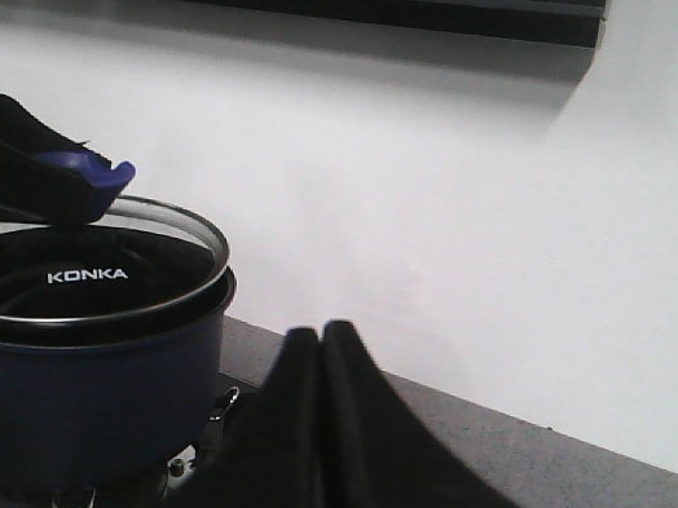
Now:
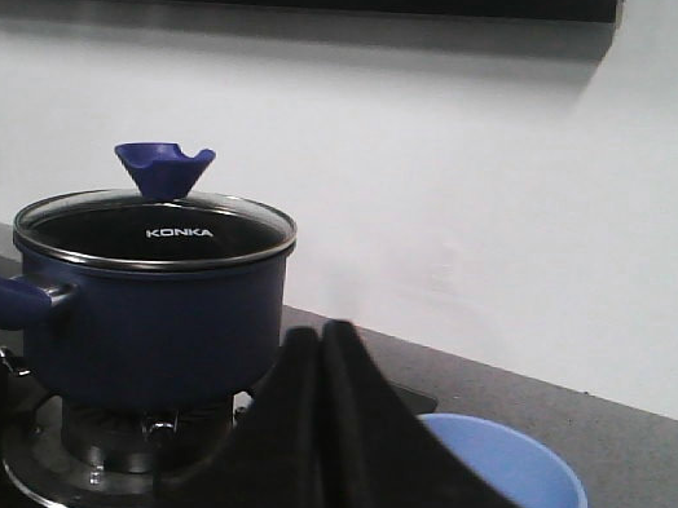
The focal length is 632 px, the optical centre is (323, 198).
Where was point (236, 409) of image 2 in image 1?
[172, 464]
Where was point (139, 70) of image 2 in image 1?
[87, 63]
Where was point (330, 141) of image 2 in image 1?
[290, 152]
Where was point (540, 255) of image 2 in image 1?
[507, 284]
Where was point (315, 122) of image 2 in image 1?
[274, 130]
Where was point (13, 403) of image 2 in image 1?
out of view
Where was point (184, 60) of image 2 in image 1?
[135, 55]
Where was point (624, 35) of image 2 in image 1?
[605, 56]
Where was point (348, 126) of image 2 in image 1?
[310, 136]
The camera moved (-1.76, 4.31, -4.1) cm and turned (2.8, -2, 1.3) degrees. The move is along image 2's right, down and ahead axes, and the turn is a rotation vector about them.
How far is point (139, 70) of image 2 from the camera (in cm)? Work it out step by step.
Match in image 1: (87, 63)
Lens distortion: small
With the camera's turn undone = (87, 63) rotated by (-2.8, 2, -1.3) degrees = (111, 101)
Parallax in y = 101 - 70 = 31 px
Pixels from centre = 101 - 198 = -97 px
Depth = (focal length · move down - pixels from centre · move ahead) / parallax = (632 · 4.31 - (-97) · (-4.1)) / 31 = (2723.92 - 397.7) / 31 = 2326.22 / 31 = 75.0 cm
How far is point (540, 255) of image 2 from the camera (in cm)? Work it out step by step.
Match in image 1: (507, 284)
Lens distortion: small
With the camera's turn undone = (507, 284) rotated by (-2.8, 2, -1.3) degrees = (535, 312)
Parallax in y = 312 - 255 = 57 px
Pixels from centre = 312 - 198 = 114 px
Depth = (focal length · move down - pixels from centre · move ahead) / parallax = (632 · 4.31 - 114 · (-4.1)) / 57 = (2723.92 - (-467.4)) / 57 = 3191.32 / 57 = 56.0 cm
